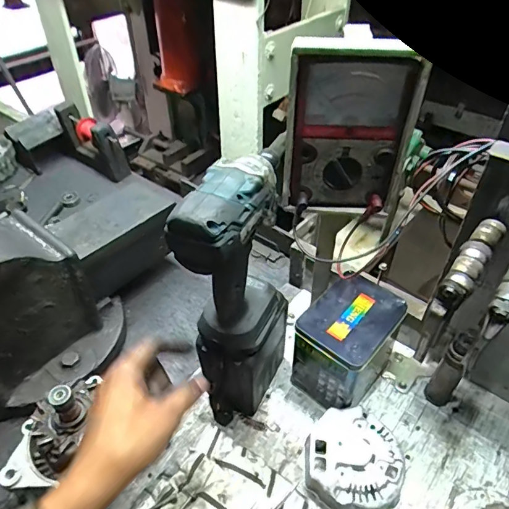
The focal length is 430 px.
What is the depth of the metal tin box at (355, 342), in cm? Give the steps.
Edges: (375, 283), (314, 400)
Real size parallel to the image plane ≈ 17.3 cm
Size in the image = sqrt((375 - 314)^2 + (400 - 283)^2) = 132 px
Depth = focal length * real size / size in the image = 430 * 17.3 / 132 = 56.4 cm
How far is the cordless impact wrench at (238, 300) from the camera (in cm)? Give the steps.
Edges: (217, 161), (241, 415)
Real size parallel to the image plane ≈ 28.7 cm
Size in the image = sqrt((241 - 217)^2 + (415 - 161)^2) = 255 px
Depth = focal length * real size / size in the image = 430 * 28.7 / 255 = 48.4 cm
